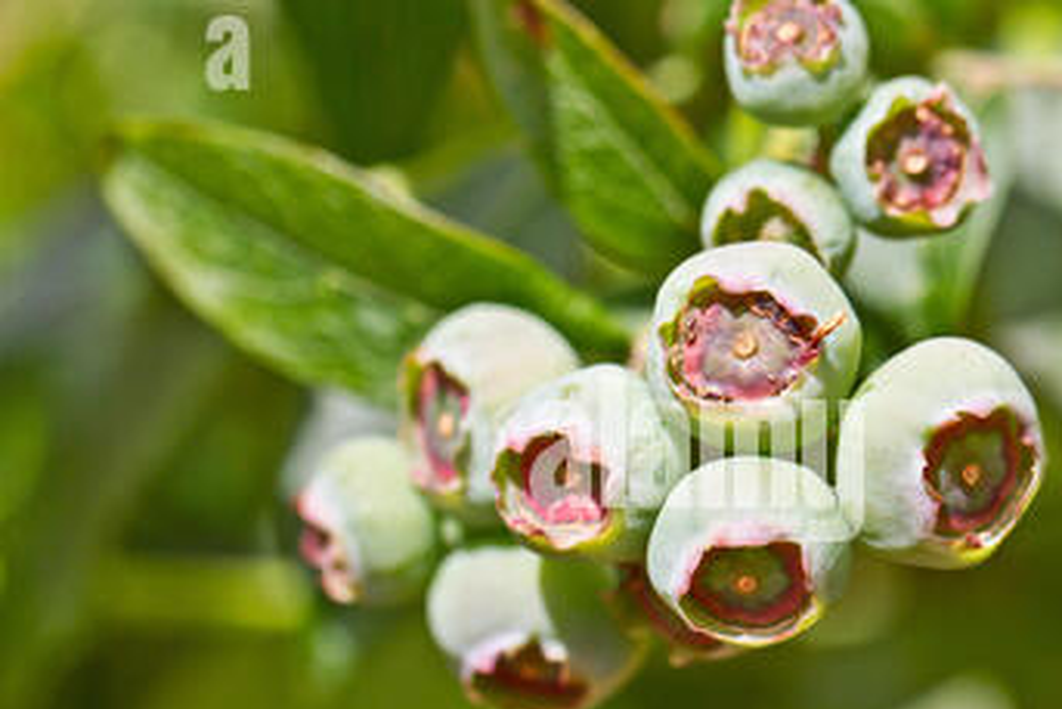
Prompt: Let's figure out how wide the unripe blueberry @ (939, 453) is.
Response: 1.1 centimetres

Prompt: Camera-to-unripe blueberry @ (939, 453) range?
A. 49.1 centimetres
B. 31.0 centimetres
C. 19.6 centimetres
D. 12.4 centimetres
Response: D. 12.4 centimetres

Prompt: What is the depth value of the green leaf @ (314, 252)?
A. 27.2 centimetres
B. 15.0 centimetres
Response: B. 15.0 centimetres

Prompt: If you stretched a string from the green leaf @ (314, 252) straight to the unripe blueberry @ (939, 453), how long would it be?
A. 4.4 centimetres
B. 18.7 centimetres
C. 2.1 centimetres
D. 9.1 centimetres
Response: A. 4.4 centimetres

